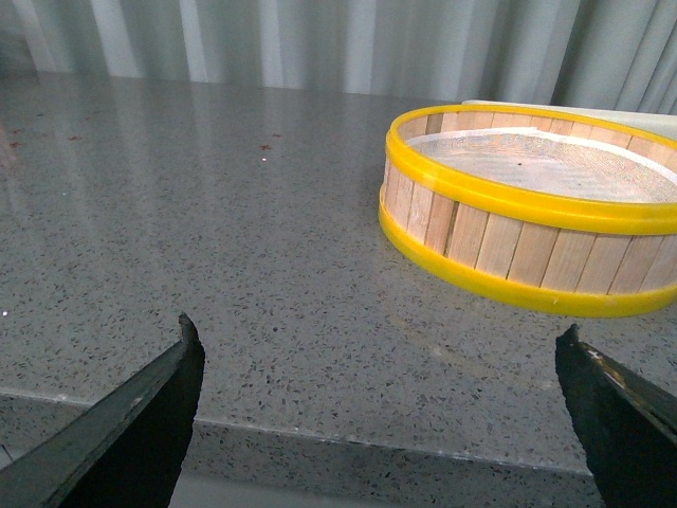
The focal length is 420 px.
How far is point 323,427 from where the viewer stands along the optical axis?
166 mm

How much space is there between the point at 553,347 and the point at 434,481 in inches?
3.69

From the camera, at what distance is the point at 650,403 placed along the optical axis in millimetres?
74

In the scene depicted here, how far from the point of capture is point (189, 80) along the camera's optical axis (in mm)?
787

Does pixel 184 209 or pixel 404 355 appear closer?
pixel 404 355

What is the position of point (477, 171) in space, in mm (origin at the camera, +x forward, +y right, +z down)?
(344, 114, -72)

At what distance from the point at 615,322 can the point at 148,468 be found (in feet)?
0.794

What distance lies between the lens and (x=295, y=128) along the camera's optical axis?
54.5 cm

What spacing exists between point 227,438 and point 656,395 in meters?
0.147

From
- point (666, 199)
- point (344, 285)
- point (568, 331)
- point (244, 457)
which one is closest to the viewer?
point (568, 331)

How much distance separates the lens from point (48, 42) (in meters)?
0.759

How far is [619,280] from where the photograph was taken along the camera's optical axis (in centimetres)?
22.2

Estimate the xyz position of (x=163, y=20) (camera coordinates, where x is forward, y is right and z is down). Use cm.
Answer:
(73.4, -30.7, -42.0)

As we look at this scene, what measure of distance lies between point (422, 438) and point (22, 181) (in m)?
0.390

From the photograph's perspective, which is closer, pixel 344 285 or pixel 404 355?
pixel 404 355

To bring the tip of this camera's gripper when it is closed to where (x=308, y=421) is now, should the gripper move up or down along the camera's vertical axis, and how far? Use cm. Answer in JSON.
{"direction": "down", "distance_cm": 4.3}

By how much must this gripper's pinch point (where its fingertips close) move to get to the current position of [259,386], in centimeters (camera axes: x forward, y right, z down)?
(8.1, -4.3, 3.3)

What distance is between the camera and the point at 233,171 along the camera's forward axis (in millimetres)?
401

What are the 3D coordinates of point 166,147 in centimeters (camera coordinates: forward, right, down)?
(45.4, -18.6, -12.2)

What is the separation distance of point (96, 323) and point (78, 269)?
58 millimetres

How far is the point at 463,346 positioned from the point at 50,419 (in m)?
0.189

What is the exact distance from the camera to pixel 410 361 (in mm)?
198

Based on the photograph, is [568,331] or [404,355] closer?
[568,331]

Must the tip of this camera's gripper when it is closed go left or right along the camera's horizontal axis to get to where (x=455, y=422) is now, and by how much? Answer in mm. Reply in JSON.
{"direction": "right", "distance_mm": 39}

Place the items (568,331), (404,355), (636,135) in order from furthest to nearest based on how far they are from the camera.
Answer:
(636,135)
(404,355)
(568,331)

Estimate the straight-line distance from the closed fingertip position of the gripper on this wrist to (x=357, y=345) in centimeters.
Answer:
10.6

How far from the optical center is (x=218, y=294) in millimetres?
235
